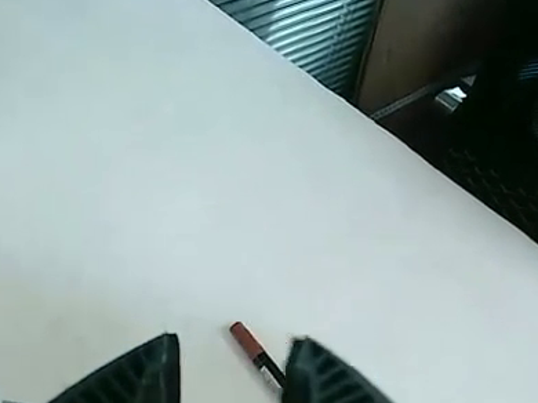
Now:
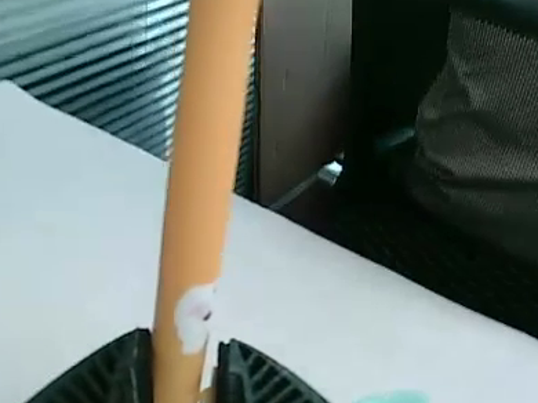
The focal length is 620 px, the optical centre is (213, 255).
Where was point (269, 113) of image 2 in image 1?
[390, 14]
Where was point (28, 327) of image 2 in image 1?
[97, 214]
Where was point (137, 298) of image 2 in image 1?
[217, 205]
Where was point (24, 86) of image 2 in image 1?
out of view
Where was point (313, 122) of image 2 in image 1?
[436, 32]
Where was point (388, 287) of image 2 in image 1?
[502, 248]
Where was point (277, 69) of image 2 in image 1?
out of view
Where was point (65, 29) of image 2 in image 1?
out of view
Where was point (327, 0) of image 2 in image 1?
out of view
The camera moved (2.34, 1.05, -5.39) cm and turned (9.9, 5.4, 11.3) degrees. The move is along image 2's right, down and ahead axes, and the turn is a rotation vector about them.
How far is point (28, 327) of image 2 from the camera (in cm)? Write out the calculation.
Same point in image 1: (97, 214)
Lens distortion: small
Without the rotation = (97, 214) rotated by (-9.9, -5.4, -11.3) degrees = (39, 351)
Shift in y = 351 - 327 = 24 px
Pixels from centre = 351 - 255 = 96 px
Depth = (focal length * move down - pixels from centre * move ahead) / shift = (620 * 1.05 - 96 * (-5.39)) / 24 = (651 - (-517.44)) / 24 = 1168.44 / 24 = 48.7 cm
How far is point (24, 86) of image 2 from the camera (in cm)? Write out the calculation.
Same point in image 1: out of view, so can't triangulate
Depth: about 92.7 cm
